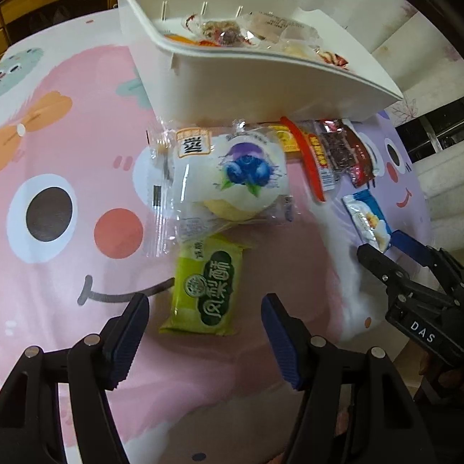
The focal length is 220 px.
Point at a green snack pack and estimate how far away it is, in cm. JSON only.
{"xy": [208, 268], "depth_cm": 13.1}
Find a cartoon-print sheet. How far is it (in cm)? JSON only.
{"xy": [60, 171], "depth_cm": 13.6}
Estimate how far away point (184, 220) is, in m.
0.12
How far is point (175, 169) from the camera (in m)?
0.11
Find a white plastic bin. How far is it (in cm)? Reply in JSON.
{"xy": [195, 84], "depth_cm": 9.9}
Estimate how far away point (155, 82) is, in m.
0.12
